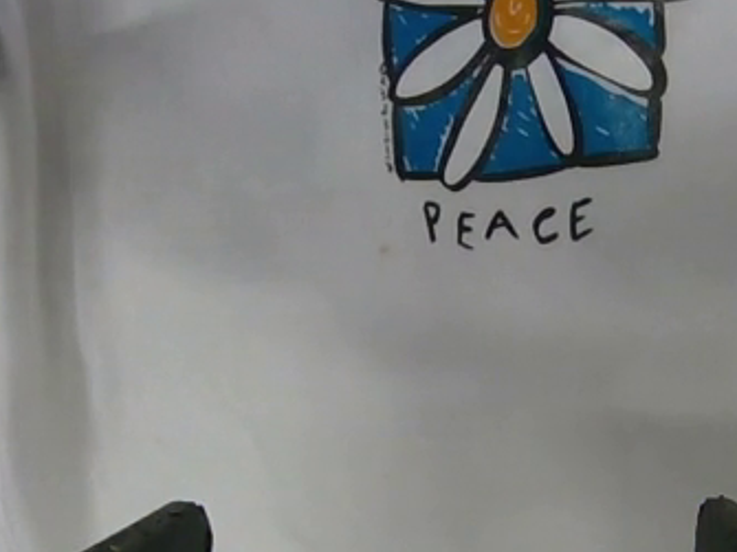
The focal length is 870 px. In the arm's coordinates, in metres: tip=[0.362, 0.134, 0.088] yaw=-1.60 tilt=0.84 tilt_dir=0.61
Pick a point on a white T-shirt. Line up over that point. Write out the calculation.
White T-shirt: pixel (465, 225)
Where the gripper would land: (620, 432)
Error right in the picture ~ -0.042 m
Error up in the picture ~ 0.048 m
Picture right, in the arm's axes = (cos(yaw), sin(yaw)) = (cos(-1.60), sin(-1.60)) = (-0.029, -1.000)
Picture up, in the arm's axes = (-sin(yaw), cos(yaw)) = (1.000, -0.029)
Move = error right * picture right + error up * picture up = -0.042 * (-0.029, -1.000) + 0.048 * (1.000, -0.029) = (0.049, 0.041) m
New position = tip + move = (0.362, 0.134) + (0.049, 0.041) = (0.411, 0.175) m
Length of the move = sqrt(0.049**2 + 0.041**2) = 0.064 m
Lined up before moving (within 0.02 m)? 0.064 >= 0.02, so no
